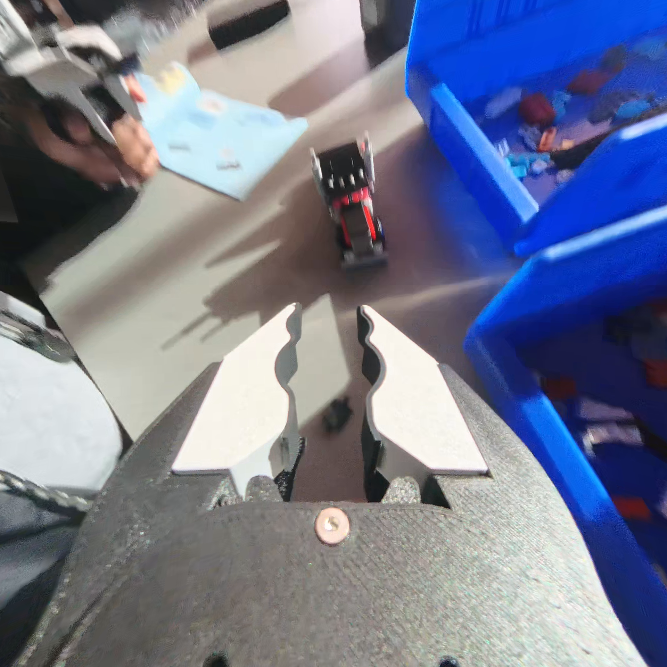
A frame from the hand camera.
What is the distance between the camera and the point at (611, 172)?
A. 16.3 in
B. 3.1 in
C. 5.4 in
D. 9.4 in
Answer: C.
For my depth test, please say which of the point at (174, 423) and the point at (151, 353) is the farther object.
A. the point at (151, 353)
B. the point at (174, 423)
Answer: A.
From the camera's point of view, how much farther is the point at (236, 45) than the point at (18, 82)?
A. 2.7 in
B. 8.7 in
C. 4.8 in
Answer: B.
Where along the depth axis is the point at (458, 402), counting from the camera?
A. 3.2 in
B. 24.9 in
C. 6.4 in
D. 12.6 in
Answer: A.
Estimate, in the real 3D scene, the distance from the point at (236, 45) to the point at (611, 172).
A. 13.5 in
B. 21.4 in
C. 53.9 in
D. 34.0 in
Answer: B.
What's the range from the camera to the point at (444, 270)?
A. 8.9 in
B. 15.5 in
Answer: A.
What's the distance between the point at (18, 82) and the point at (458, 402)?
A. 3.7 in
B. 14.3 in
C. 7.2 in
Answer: B.
